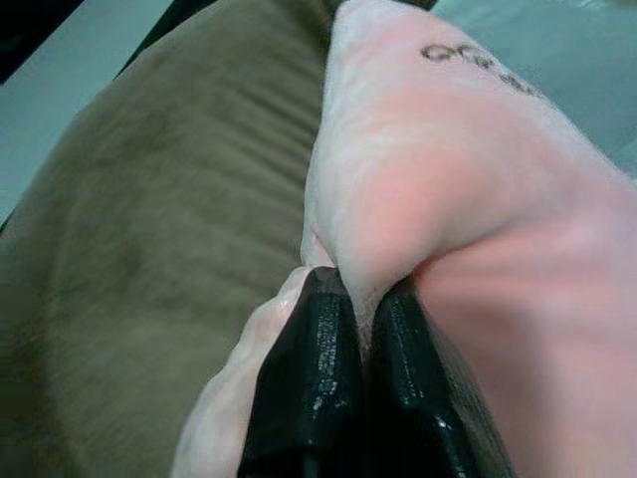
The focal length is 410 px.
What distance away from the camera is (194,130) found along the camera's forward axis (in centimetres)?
43.9

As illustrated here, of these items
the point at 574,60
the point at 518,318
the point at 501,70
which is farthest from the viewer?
the point at 574,60

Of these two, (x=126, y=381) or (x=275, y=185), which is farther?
(x=275, y=185)

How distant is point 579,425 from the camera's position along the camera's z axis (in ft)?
0.31

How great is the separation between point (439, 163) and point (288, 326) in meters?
0.05

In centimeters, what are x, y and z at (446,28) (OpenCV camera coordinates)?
(5.3, -9.1, 17.3)

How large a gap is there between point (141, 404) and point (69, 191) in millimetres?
227

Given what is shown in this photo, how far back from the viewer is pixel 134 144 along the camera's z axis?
420 mm

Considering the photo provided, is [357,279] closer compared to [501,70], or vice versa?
[357,279]

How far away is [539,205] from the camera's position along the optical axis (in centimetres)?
11.6

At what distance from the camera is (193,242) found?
385 mm

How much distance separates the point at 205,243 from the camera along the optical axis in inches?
15.38

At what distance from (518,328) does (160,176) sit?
380mm

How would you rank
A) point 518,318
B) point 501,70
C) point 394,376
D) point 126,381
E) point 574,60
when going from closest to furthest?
point 394,376 < point 518,318 < point 501,70 < point 126,381 < point 574,60

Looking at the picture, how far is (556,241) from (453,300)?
1.65 inches

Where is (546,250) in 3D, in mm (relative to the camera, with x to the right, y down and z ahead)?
(63, 3, 113)

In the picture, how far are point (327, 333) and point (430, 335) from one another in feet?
0.06

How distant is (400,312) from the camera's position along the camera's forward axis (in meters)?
0.07

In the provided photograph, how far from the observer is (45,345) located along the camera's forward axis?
1.017ft

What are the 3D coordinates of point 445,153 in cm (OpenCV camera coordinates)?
(2.9, -2.1, 9.7)

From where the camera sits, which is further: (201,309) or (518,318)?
(201,309)

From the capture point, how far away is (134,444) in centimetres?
26.4

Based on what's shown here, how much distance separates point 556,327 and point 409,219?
0.184ft
